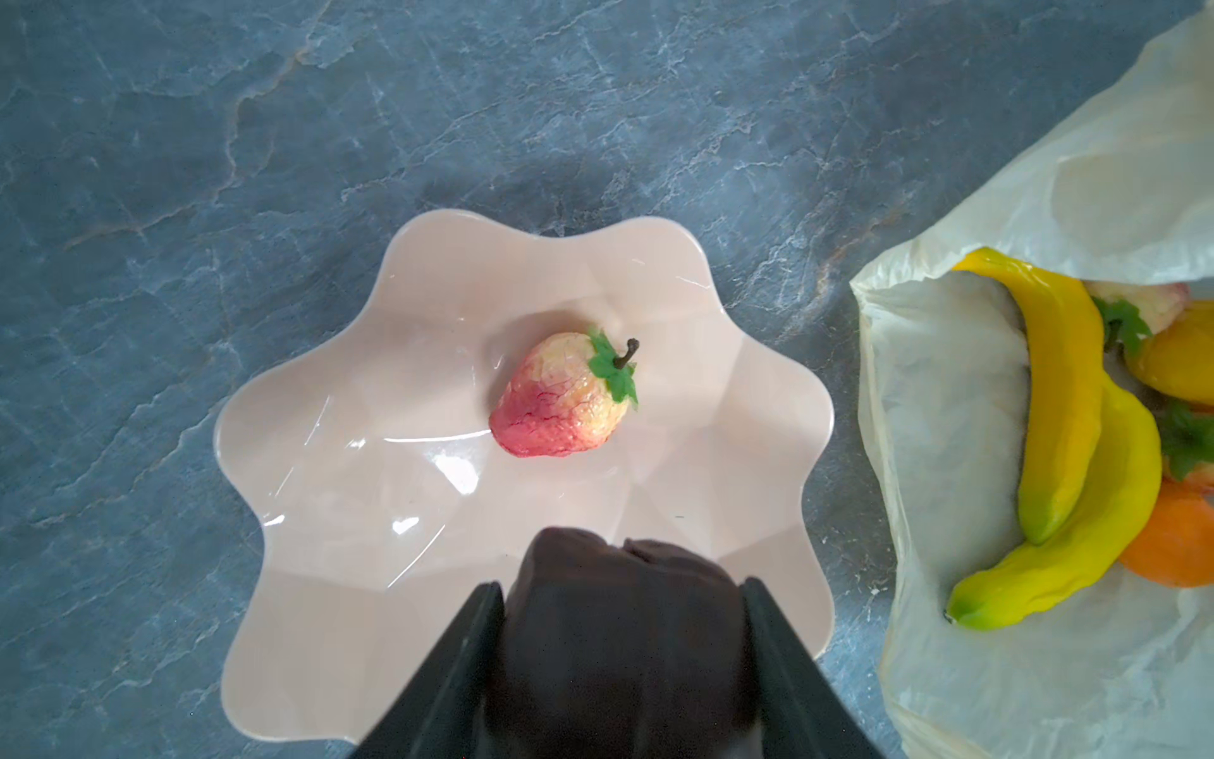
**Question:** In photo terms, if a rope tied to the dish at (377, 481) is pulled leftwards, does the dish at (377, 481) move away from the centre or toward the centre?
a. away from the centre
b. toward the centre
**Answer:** a

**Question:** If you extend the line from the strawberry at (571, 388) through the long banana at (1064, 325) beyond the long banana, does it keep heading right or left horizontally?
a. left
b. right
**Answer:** b

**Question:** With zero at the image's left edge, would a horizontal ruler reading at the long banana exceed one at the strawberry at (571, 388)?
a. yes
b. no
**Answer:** a

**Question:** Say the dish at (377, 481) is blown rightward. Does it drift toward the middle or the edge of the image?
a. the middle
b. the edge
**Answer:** a

